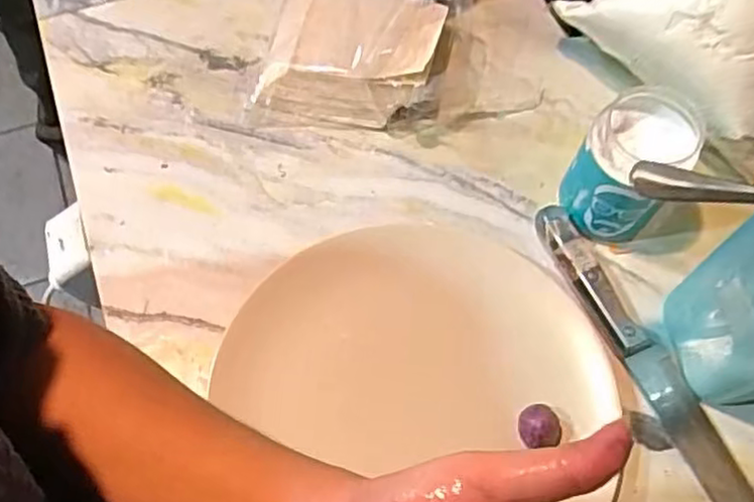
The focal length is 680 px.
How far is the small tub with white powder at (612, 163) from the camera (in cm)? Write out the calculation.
Endpoints: (681, 103), (576, 229)
Real size ≈ 10.8 cm
Size in pixels = sqrt((681 - 576)^2 + (229 - 103)^2) = 164 px
Depth = focal length * real size / size in pixels = 680 * 10.8 / 164 = 44.8 cm
